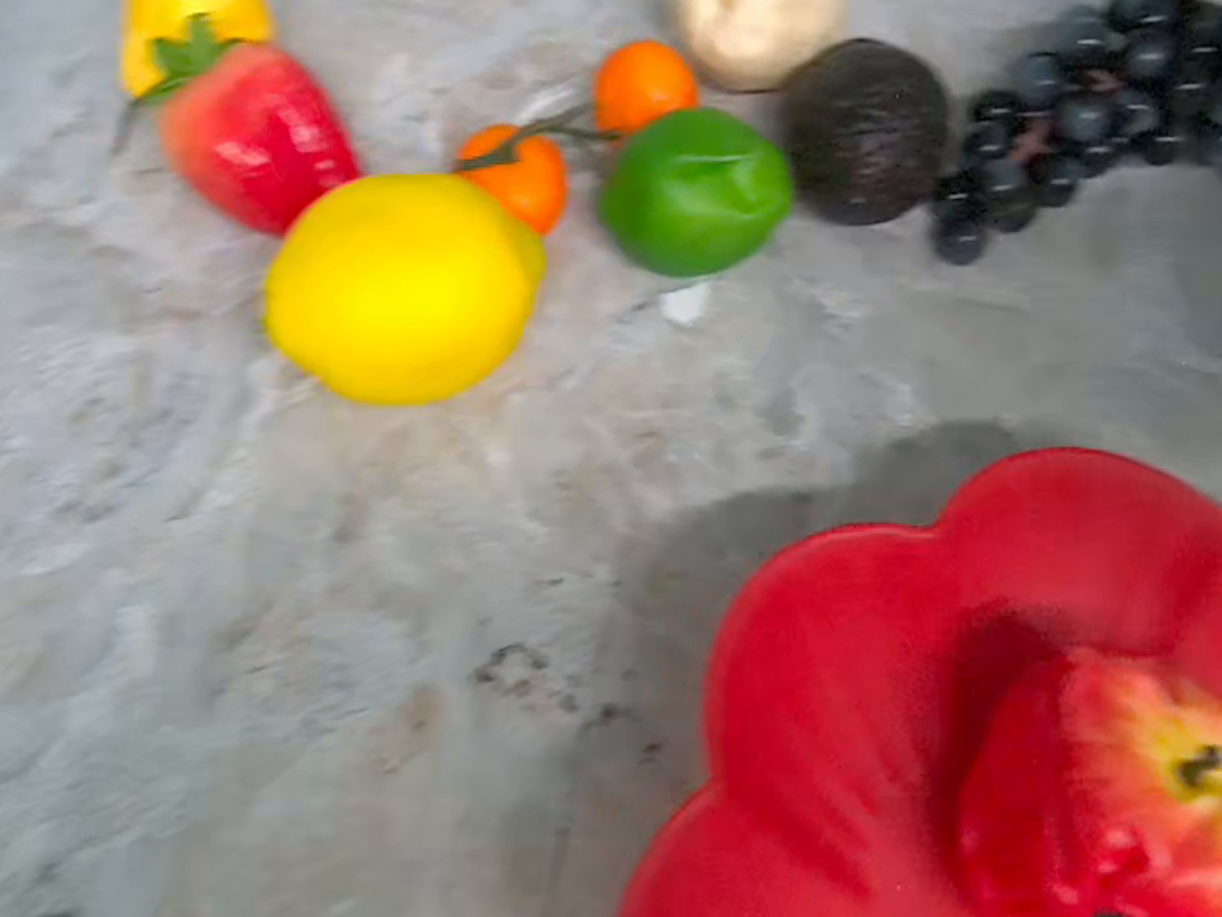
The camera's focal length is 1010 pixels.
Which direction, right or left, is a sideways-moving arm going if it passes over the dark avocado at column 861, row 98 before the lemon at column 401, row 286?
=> left
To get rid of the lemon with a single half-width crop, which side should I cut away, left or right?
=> left
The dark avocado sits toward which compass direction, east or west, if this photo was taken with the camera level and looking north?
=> east
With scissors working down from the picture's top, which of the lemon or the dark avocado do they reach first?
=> the dark avocado
